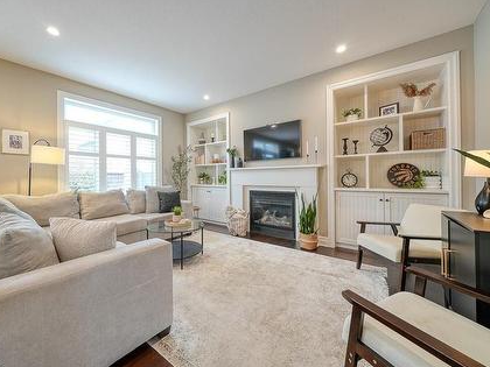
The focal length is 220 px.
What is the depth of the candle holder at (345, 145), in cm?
325.8
